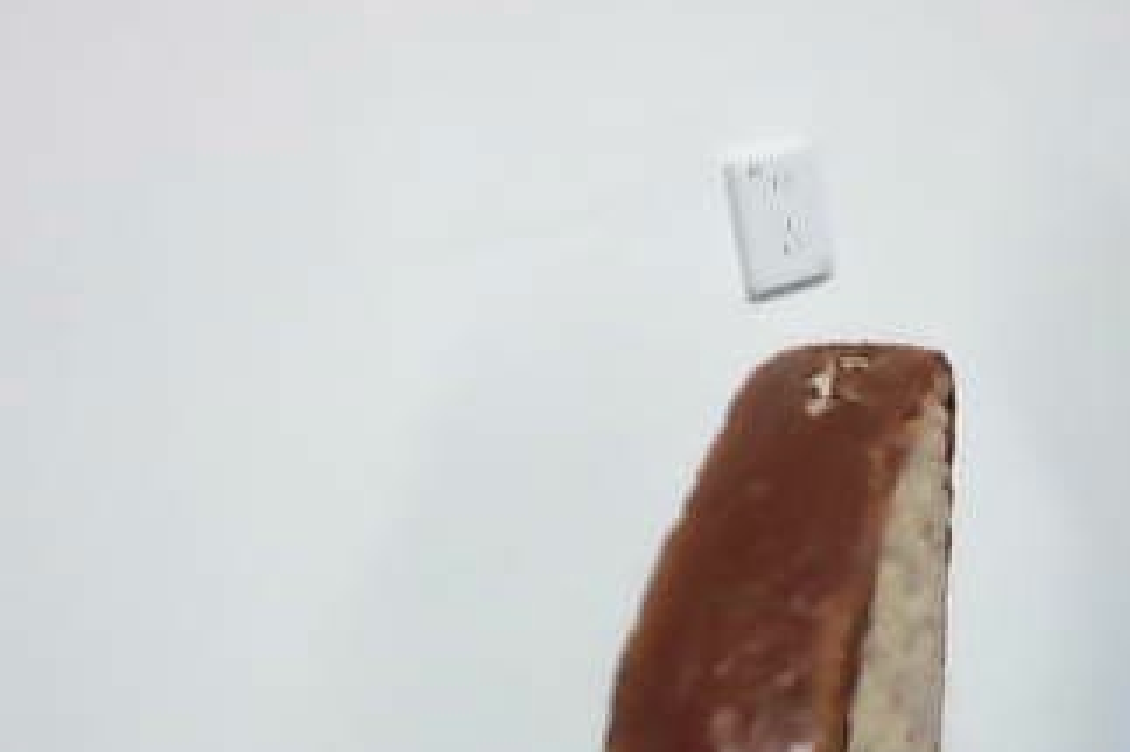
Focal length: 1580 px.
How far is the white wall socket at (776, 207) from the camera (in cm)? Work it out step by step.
Physical span ≈ 10.0 cm
Edge pixels: (764, 141), (792, 292)
Span in pixels = √((792 − 764)² + (292 − 141)²) = 154 px
Depth = focal length × physical span / span in pixels = 1580 × 10.0 / 154 = 102.6 cm
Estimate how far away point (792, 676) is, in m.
0.11
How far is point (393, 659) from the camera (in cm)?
84.2
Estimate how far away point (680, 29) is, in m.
0.97
